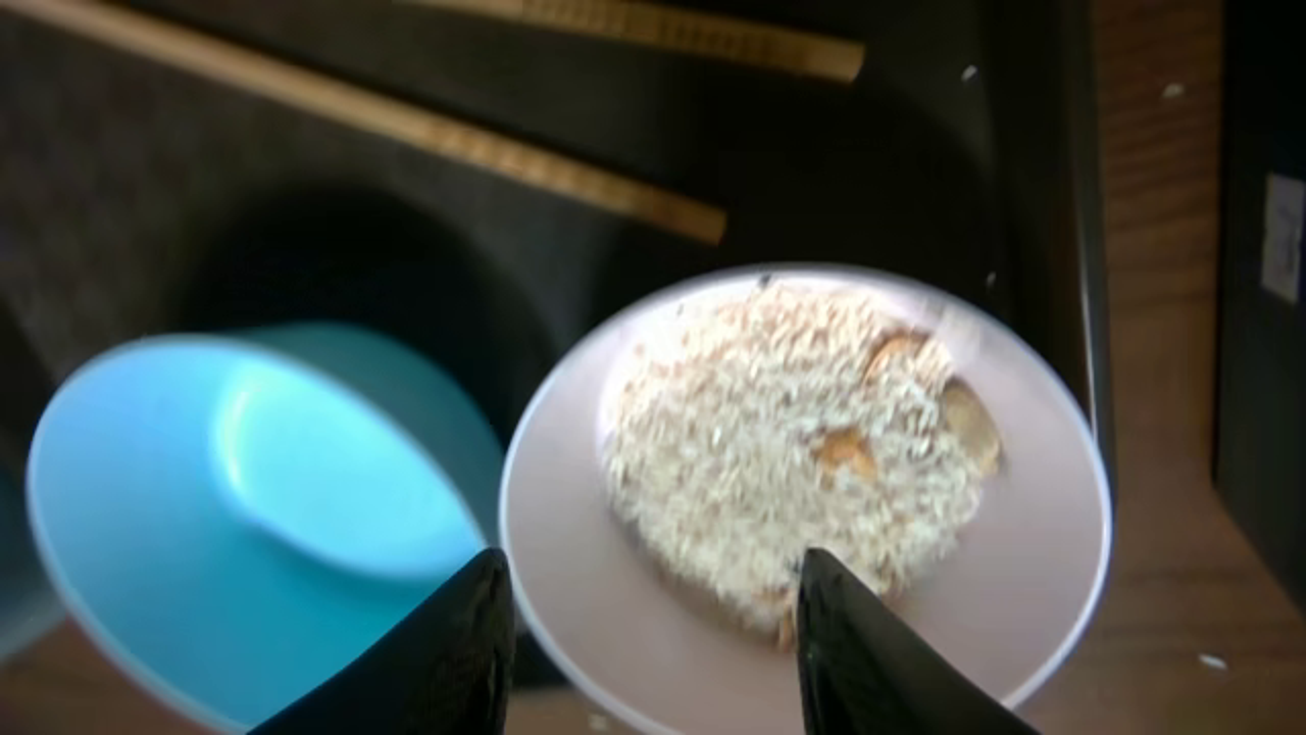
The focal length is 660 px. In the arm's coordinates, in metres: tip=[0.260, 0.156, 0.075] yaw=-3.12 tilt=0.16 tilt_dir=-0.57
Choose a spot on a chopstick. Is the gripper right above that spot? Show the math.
Chopstick: at (307, 90)
Spot straight below the gripper: (688, 409)
Offset right in the image ≈ -0.093 m
Offset up in the image ≈ 0.073 m
Image right, in the arm's axes = (cos(yaw), sin(yaw)) = (cos(-3.12), sin(-3.12)) = (-1.000, -0.022)
Image up, in the arm's axes = (-sin(yaw), cos(yaw)) = (0.022, -1.000)
Move = offset right × image right + offset up × image up = -0.093 × (-1.000, -0.022) + 0.073 × (0.022, -1.000) = (0.095, -0.071) m
Goal = tip + move = (0.260, 0.156) + (0.095, -0.071) = (0.355, 0.085) m
Distance to move = √(0.095² + (-0.071)²) = 0.119 m
Lined up (within 0.02 m)? 0.119 ≥ 0.02, so no
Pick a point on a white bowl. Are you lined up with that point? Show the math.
White bowl: at (682, 676)
Spot straight below the gripper: (688, 409)
Offset right in the image ≈ 0.002 m
Offset up in the image ≈ -0.065 m
Image right, in the arm's axes = (cos(yaw), sin(yaw)) = (cos(-3.12), sin(-3.12)) = (-1.000, -0.022)
Image up, in the arm's axes = (-sin(yaw), cos(yaw)) = (0.022, -1.000)
Move = offset right × image right + offset up × image up = 0.002 × (-1.000, -0.022) + (-0.065) × (0.022, -1.000) = (-0.003, 0.065) m
Goal = tip + move = (0.260, 0.156) + (-0.003, 0.065) = (0.257, 0.221) m
Distance to move = √((-0.003)² + 0.065²) = 0.065 m
Lined up (within 0.02 m)? 0.065 ≥ 0.02, so no
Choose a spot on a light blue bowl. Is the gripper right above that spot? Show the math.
Light blue bowl: at (266, 466)
Spot straight below the gripper: (688, 409)
Offset right in the image ≈ -0.130 m
Offset up in the image ≈ -0.033 m
Image right, in the arm's axes = (cos(yaw), sin(yaw)) = (cos(-3.12), sin(-3.12)) = (-1.000, -0.022)
Image up, in the arm's axes = (-sin(yaw), cos(yaw)) = (0.022, -1.000)
Move = offset right × image right + offset up × image up = -0.130 × (-1.000, -0.022) + (-0.033) × (0.022, -1.000) = (0.129, 0.036) m
Goal = tip + move = (0.260, 0.156) + (0.129, 0.036) = (0.389, 0.192) m
Distance to move = √(0.129² + 0.036²) = 0.134 m
Lined up (within 0.02 m)? 0.134 ≥ 0.02, so no
